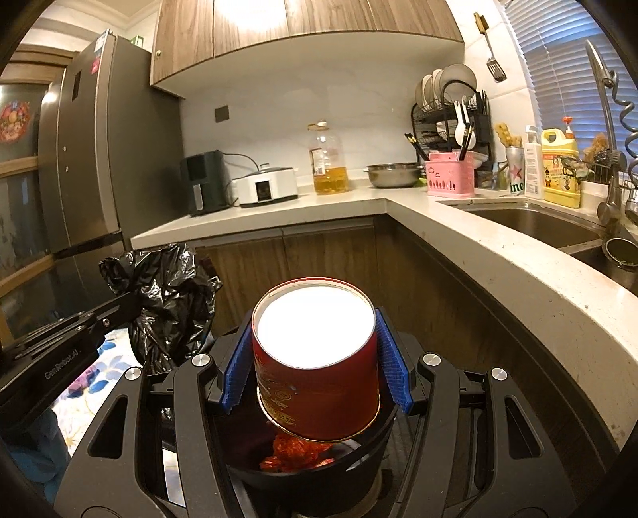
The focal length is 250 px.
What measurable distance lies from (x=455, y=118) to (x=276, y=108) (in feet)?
2.98

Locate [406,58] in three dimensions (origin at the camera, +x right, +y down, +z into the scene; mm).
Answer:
(507, -1093, 957)

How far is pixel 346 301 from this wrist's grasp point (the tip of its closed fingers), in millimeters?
28

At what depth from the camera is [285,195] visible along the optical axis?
1015 millimetres

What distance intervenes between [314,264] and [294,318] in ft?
2.33

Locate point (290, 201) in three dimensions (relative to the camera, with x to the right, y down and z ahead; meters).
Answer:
(-0.107, -0.215, 0.977)

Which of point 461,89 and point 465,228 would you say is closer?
point 465,228

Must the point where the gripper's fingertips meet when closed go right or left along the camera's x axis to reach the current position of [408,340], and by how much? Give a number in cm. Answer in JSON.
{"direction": "right", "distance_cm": 3.5}

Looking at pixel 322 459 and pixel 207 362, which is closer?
pixel 207 362

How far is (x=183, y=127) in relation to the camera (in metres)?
1.17

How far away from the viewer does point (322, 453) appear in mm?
286

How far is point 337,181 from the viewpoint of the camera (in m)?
1.05

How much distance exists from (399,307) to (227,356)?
0.80 metres

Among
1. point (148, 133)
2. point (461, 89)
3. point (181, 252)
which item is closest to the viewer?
point (181, 252)

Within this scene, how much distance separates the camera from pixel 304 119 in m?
1.17

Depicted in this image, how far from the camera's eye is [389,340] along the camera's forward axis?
8.7 cm

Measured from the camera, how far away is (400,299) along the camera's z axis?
77.9 centimetres

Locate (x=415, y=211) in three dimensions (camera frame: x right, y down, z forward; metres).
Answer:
(0.196, -0.082, 0.447)

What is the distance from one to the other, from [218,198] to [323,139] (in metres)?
0.57

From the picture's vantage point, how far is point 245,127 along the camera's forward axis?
3.877 ft

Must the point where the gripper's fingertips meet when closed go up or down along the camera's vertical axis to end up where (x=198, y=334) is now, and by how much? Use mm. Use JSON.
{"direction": "down", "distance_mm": 22}

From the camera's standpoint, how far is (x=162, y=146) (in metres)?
1.00

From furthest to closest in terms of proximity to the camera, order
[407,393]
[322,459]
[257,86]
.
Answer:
[257,86] > [322,459] > [407,393]

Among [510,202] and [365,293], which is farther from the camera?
[365,293]

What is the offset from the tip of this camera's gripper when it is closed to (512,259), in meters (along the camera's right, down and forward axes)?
(0.190, -0.031, 0.049)

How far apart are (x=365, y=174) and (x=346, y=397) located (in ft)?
4.19

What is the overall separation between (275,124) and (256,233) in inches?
29.24
